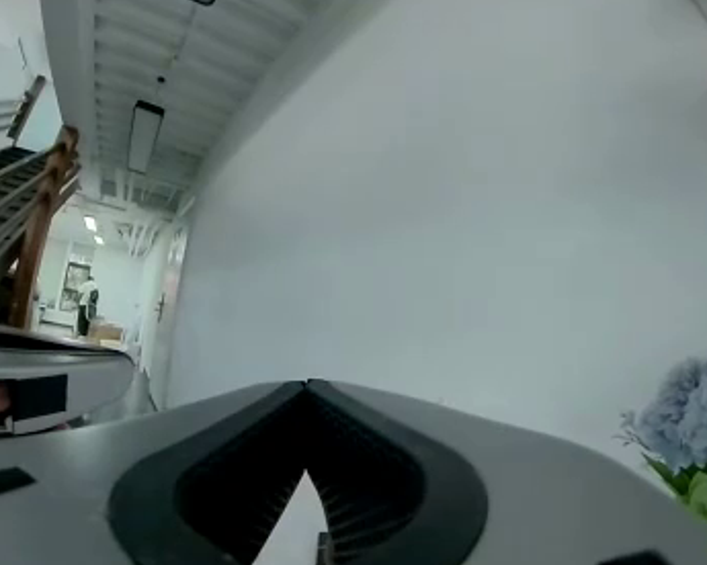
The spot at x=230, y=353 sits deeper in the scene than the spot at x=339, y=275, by fifty centimetres.
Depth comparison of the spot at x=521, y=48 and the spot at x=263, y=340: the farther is the spot at x=263, y=340.
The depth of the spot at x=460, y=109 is fifty-four centimetres.
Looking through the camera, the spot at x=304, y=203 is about ninety-seven centimetres away.
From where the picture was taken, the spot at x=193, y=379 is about one hundred seventy centimetres away.
